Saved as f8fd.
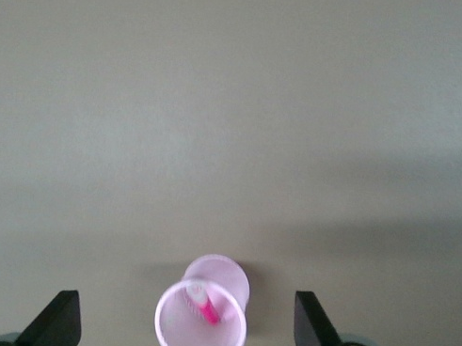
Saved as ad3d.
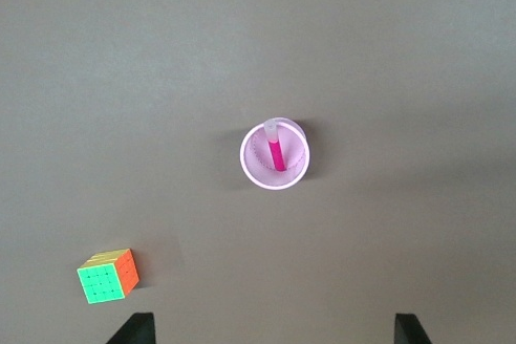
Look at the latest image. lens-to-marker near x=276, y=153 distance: 57 cm
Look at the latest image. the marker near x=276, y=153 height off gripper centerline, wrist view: 7 cm up
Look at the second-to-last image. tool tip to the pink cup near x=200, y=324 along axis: 25 cm
